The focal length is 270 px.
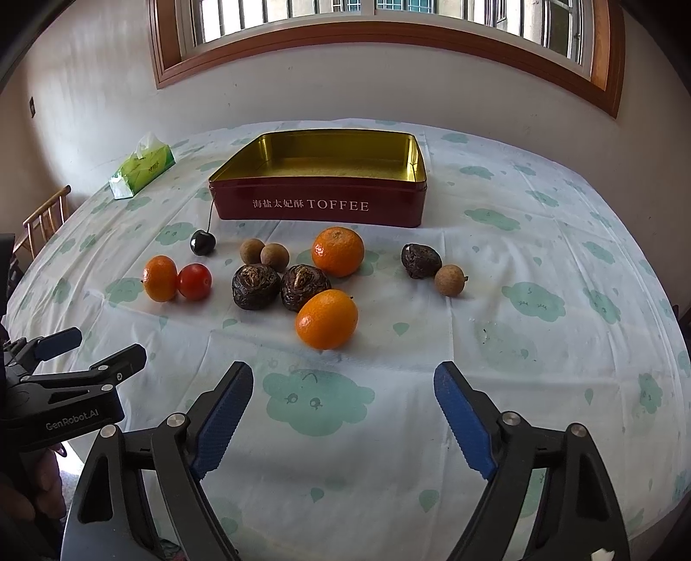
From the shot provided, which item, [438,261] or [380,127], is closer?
[438,261]

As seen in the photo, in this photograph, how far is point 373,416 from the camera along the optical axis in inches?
5.71

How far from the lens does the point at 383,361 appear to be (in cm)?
16.8

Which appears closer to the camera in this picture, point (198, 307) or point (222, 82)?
point (198, 307)

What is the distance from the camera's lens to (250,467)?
12.4 cm

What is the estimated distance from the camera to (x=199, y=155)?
0.470m

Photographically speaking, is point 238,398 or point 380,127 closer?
point 238,398

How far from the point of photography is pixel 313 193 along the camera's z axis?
0.241 metres

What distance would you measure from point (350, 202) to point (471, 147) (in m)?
0.392

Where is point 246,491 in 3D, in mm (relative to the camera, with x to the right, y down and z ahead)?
(-56, 114, 114)

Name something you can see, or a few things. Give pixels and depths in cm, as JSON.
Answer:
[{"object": "red tomato", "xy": [195, 282], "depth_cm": 19.4}, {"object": "dark cherry", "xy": [203, 242], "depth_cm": 23.2}, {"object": "open red toffee tin", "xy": [320, 206], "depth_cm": 25.2}, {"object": "cloud-print tablecloth", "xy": [540, 345], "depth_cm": 16.7}]

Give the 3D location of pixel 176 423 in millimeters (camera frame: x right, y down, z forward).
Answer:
(-53, 42, 65)

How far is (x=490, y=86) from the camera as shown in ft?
1.507

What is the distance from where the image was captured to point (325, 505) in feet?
0.365

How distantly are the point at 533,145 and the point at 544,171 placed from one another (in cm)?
22.9

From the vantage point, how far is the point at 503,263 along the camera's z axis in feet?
0.740

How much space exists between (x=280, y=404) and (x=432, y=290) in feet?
0.469

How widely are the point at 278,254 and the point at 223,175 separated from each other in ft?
0.551
